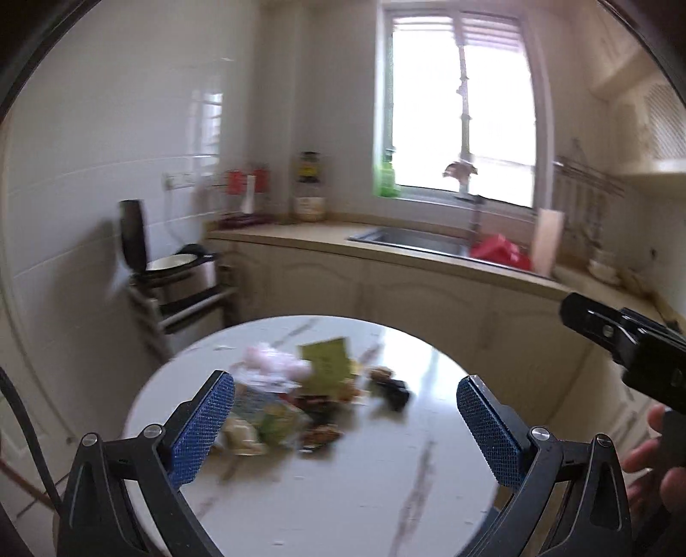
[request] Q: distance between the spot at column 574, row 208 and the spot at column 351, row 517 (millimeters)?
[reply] roughly 1414 millimeters
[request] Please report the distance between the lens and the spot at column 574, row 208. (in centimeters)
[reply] roughly 90.6 centimeters
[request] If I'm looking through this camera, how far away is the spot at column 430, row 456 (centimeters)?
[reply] roughly 26.1 centimeters
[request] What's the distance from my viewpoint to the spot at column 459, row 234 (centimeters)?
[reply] roughly 122.1 centimeters
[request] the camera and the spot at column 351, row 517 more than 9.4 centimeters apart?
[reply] yes
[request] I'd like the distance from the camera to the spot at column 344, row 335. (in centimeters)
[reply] roughly 50.2 centimeters
